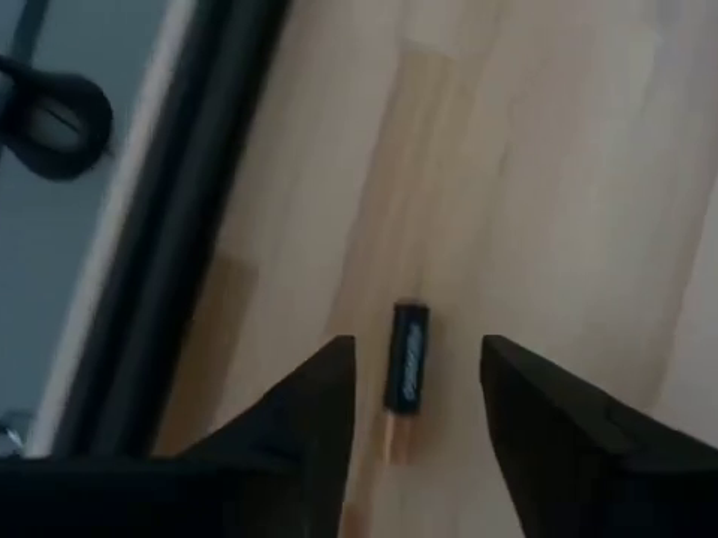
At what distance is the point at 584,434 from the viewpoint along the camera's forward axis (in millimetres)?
63

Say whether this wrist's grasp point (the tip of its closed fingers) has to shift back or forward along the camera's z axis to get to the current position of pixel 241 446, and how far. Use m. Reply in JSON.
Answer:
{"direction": "back", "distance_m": 0.049}

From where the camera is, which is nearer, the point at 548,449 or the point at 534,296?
the point at 548,449

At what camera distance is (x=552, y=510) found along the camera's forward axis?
0.07 meters

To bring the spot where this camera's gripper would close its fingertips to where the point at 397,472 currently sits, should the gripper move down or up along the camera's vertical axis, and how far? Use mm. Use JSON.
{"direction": "down", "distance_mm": 35}

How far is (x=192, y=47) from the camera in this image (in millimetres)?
132

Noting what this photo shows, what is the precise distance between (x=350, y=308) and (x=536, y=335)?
5.0cm

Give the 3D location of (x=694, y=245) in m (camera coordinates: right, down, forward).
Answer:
(0.085, -0.006, 0.120)

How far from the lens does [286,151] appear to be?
5.56 inches

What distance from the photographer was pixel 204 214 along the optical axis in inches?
5.45

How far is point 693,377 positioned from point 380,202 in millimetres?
92

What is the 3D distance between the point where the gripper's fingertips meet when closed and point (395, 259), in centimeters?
3.3

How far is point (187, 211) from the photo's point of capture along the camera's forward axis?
0.13m

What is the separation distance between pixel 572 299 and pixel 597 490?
0.238 feet

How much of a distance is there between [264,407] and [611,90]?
11.9 cm

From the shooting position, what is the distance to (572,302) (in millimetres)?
124

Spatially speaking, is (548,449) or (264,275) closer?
(548,449)

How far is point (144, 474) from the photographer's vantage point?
0.114 feet

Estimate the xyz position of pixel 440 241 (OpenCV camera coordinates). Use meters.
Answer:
(0.022, -0.007, 0.132)

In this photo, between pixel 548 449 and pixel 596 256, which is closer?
pixel 548 449

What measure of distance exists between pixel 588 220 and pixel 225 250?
101 millimetres

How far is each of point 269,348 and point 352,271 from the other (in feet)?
0.10

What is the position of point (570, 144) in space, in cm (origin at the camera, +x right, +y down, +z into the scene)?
(5.6, -3.3, 12.8)

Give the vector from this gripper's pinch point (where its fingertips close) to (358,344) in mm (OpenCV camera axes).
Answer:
(-13, 1, 24)

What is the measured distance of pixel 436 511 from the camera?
0.415 ft
